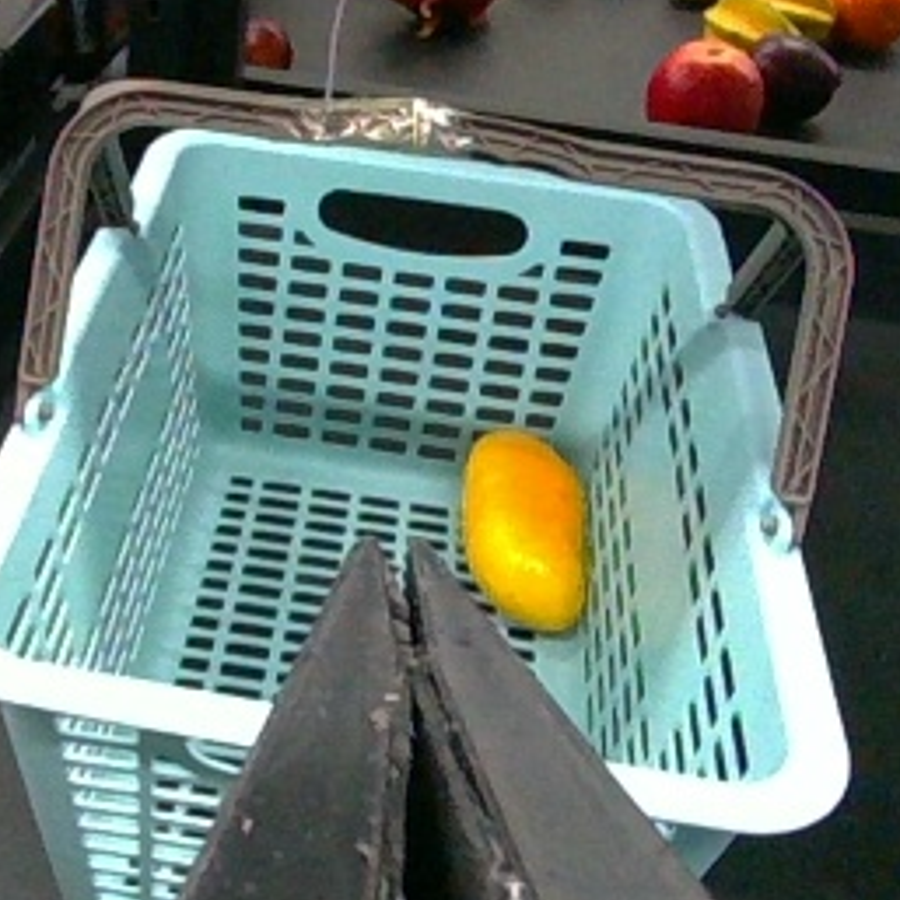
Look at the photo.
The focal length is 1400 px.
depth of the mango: 69.9 cm.
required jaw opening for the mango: 6.3 cm.
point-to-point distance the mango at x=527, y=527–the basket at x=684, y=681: 18.3 cm.
